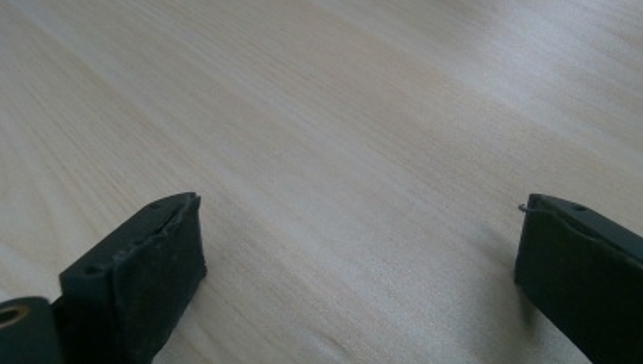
The spot at pixel (x=279, y=359) lies at roughly nine centimetres from the camera.
Between the spot at pixel (x=259, y=33) and the spot at pixel (x=220, y=257), the distance is nine centimetres.
Between the spot at pixel (x=558, y=14) and the spot at pixel (x=269, y=325), the one more in the foreground is the spot at pixel (x=269, y=325).
The spot at pixel (x=259, y=33) lies at roughly fifteen centimetres from the camera.
The distance between the lens and the spot at pixel (x=220, y=257) is ten centimetres.
Straight-line distance, the spot at pixel (x=296, y=318) to the spot at pixel (x=558, y=14): sixteen centimetres.
Seen from the camera, the spot at pixel (x=296, y=318) lies at a depth of ten centimetres.
The spot at pixel (x=269, y=278) is at a depth of ten centimetres.
